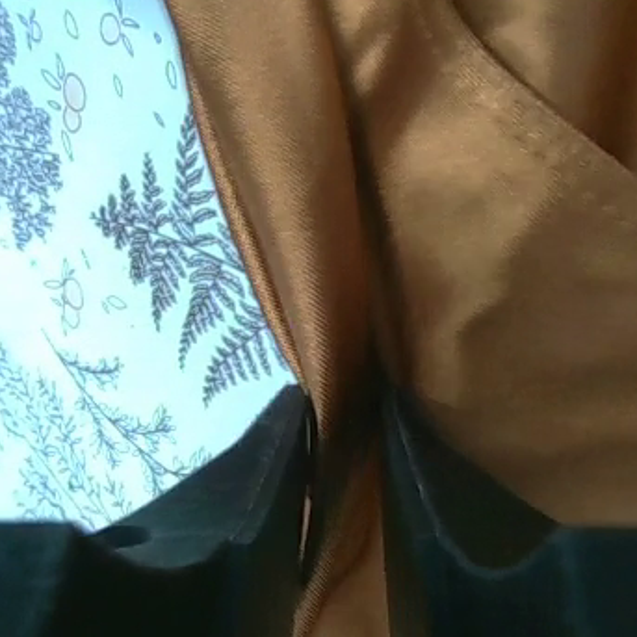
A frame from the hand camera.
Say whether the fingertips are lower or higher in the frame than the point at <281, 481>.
The fingertips are higher in the frame.

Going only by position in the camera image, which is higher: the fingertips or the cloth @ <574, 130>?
In the camera image, the cloth @ <574, 130> appears higher than the fingertips.

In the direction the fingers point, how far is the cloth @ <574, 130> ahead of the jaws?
About 0.6 inches, forward only.

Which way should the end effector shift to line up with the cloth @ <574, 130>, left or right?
Right, as far as I can tell.

